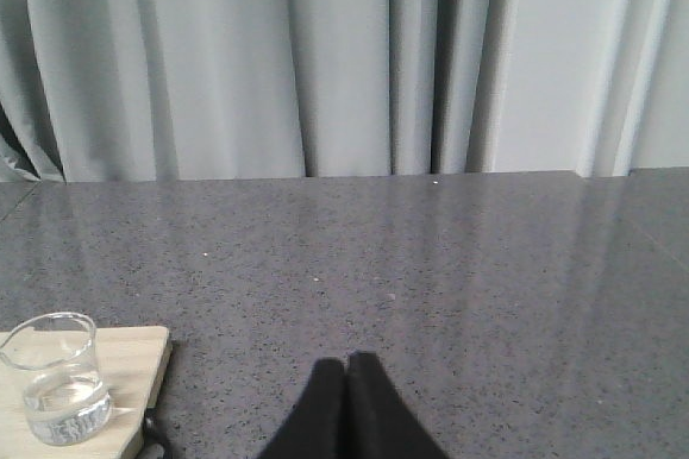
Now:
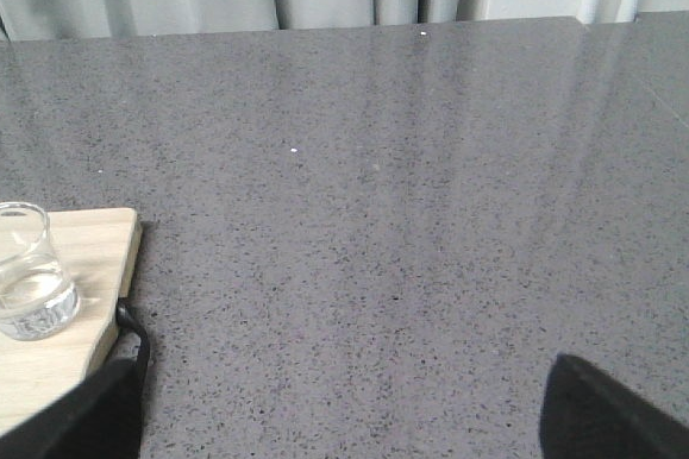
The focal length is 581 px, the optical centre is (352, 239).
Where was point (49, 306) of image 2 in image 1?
[82, 414]
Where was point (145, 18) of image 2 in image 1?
[188, 165]
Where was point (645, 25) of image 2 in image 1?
[639, 179]
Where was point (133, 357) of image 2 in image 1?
out of view
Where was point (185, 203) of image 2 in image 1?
[212, 325]
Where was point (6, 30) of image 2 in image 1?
[64, 172]
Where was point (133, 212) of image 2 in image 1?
[166, 330]
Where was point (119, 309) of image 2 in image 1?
[146, 420]
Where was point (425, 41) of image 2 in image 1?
[437, 188]
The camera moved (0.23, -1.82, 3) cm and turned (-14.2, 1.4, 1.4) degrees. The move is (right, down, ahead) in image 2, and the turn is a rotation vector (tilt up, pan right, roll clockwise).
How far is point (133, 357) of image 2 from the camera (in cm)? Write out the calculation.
Match in image 1: out of view, so can't triangulate
Depth by eye ≈ 32.9 cm
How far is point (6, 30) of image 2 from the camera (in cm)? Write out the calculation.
Match in image 1: (64, 172)
Lens distortion: small
Corrected for the turn = (64, 172) rotated by (14.2, -1.4, -1.4) degrees = (24, 25)
Shift in x = 24 − 6 = 18 px
Pixels from centre = 24 − 352 = -328 px
Depth = (focal length × move right − pixels from centre × move ahead) ÷ shift = (581 × 0.23 − (-328) × 3) ÷ 18 = (133.63 − (-984)) ÷ 18 = 1117.63 ÷ 18 = 62.1 cm
